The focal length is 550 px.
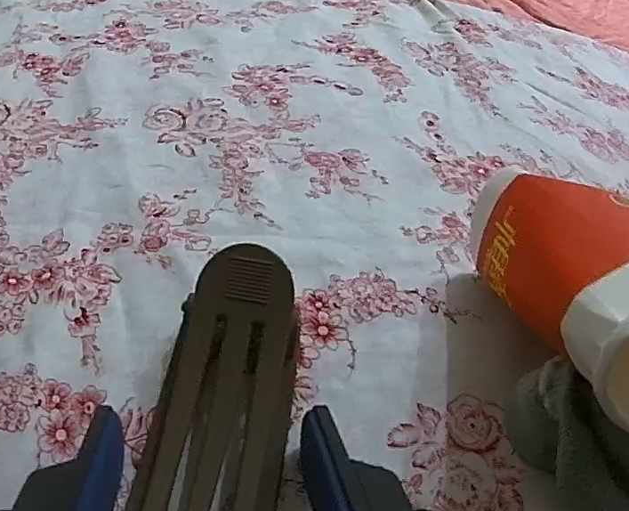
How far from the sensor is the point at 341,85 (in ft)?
0.801

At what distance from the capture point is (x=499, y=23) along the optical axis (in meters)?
0.346

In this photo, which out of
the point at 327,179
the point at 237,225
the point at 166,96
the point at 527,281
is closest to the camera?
the point at 527,281

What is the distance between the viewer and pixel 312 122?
21.9 cm

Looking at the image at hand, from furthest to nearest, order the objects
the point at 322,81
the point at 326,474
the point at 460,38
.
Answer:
the point at 460,38 > the point at 322,81 > the point at 326,474

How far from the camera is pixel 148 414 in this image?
12.5 centimetres

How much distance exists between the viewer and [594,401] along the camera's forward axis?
0.116 metres

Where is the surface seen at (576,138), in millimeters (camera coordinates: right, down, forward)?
(134, -60, 252)

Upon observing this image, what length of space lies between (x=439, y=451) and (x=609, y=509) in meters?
0.049

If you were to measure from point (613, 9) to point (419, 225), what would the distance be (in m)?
1.768

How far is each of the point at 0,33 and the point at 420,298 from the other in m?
0.264

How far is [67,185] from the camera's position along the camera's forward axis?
6.89 inches

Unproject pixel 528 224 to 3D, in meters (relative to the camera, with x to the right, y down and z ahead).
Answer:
(0.057, -0.009, 0.137)

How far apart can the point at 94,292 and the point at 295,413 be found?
0.066 m

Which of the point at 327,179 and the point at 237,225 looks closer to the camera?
the point at 237,225

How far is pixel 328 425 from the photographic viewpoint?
0.356ft

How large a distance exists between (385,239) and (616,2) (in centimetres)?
189.6

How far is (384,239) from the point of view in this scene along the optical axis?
17.9 centimetres

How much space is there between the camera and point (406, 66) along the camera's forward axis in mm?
269

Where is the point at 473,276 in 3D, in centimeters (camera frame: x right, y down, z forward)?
(5.2, 0.6, 17.4)

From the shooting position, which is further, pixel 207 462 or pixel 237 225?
pixel 237 225

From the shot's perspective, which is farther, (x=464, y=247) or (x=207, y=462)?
(x=464, y=247)
